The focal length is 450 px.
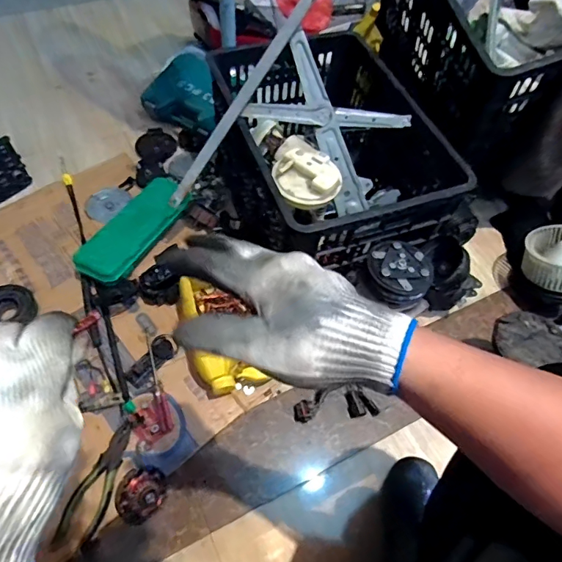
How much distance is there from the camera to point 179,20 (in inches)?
57.01

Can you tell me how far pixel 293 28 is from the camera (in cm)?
72.7

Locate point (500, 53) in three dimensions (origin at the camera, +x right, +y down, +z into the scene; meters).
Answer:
(0.418, -0.433, 0.847)

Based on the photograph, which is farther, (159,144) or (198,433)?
(159,144)

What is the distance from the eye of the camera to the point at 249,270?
0.276 metres

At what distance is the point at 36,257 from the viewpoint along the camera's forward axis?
36.98 inches

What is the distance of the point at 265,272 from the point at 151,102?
1053 millimetres

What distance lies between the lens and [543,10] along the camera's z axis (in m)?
0.784

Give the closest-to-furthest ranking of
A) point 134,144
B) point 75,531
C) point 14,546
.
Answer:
point 14,546 < point 75,531 < point 134,144

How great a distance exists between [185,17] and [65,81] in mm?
448

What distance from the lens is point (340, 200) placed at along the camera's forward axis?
89.3cm

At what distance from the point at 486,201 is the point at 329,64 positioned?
0.559m

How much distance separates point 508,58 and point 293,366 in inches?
33.41

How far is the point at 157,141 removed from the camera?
1143 mm

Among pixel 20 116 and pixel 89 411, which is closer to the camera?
pixel 89 411

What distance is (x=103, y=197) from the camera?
1.023 metres

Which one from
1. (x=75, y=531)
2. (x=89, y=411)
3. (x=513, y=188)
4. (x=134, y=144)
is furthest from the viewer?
(x=134, y=144)

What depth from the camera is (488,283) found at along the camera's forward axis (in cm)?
98.2

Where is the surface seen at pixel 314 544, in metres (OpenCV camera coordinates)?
(0.052, 0.408, 0.688)

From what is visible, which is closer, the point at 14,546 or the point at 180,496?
the point at 14,546

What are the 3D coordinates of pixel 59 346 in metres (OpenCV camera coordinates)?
(-0.128, 0.038, 0.256)

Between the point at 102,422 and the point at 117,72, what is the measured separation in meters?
1.047

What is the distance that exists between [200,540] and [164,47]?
52.16 inches
